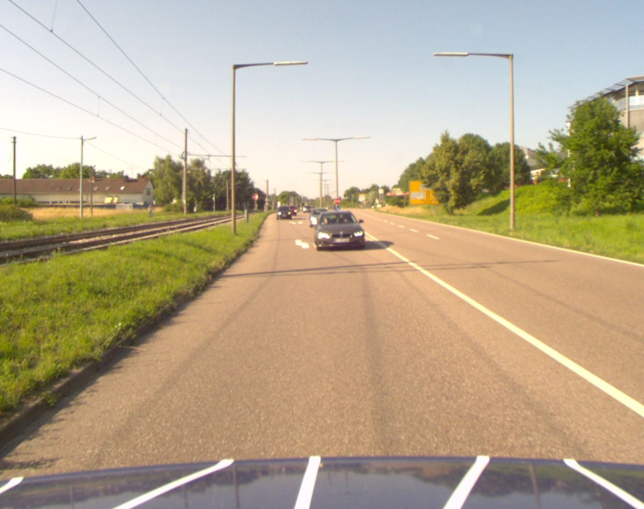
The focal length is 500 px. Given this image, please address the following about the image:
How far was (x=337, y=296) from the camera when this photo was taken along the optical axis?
9.48 m

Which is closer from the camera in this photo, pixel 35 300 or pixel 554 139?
pixel 35 300

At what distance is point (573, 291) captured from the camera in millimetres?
9168

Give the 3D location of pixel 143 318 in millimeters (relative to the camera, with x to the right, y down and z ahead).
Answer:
(-2529, 878, 7136)

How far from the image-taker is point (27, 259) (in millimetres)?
12611

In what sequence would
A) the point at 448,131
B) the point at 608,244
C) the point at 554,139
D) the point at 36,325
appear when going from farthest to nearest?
1. the point at 448,131
2. the point at 554,139
3. the point at 608,244
4. the point at 36,325

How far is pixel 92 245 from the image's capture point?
1682cm

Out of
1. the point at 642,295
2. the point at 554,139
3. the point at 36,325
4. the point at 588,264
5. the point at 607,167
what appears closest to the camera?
the point at 36,325

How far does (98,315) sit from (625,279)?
9984 mm

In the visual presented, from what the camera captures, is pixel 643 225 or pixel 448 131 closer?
pixel 643 225

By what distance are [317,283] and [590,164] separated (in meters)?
36.6

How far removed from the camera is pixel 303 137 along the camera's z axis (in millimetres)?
52619

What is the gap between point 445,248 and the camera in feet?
60.3

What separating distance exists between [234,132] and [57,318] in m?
19.3

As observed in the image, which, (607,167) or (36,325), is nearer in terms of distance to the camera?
(36,325)

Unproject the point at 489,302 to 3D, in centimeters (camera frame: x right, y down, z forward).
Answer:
(281, 78, 848)

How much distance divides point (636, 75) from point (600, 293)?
62.1 m

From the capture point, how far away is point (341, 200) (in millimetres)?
53668

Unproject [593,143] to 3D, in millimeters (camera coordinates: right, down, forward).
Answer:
(21110, -8672, 38195)

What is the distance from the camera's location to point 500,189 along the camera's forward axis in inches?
2885

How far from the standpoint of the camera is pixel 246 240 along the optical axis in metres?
22.8

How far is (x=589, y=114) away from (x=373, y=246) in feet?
99.0

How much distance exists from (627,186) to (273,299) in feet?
137
